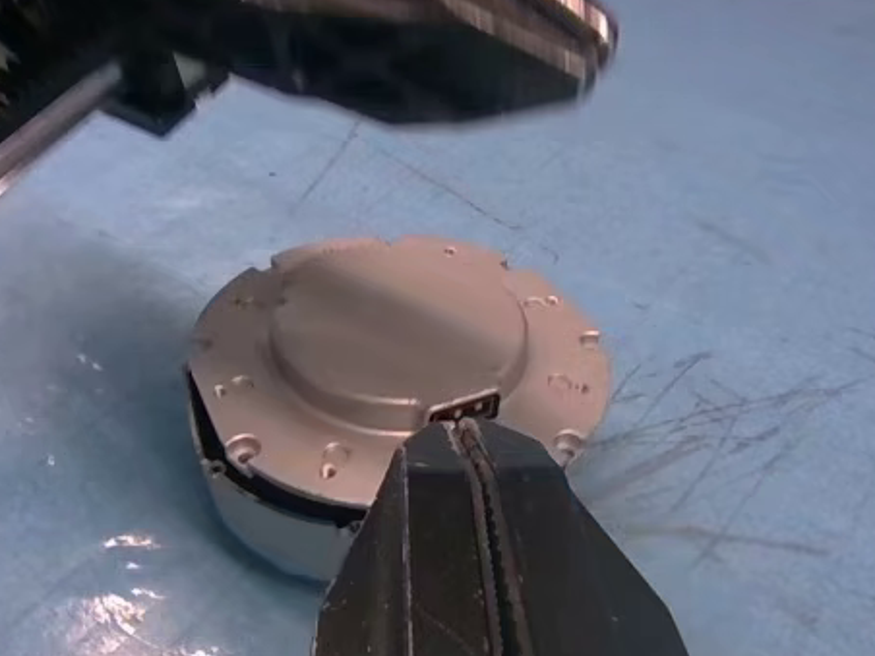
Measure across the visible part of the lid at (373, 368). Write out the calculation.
Actual size ≈ 9.4 cm
Edge pixels: (203, 404), (592, 322)
Apparent size = √((592 - 203)² + (404 - 322)²) = 398 px
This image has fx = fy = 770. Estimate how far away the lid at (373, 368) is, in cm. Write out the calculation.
Distance from the camera = focal length × actual size / apparent size = 770 × 9.4 / 398 = 18.2 cm
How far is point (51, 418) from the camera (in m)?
0.227
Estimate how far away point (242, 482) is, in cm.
15.8
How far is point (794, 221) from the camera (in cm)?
28.1
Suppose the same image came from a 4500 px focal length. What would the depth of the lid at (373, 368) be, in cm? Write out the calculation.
Distance from the camera = focal length × actual size / apparent size = 4500 × 9.4 / 398 = 106.3 cm
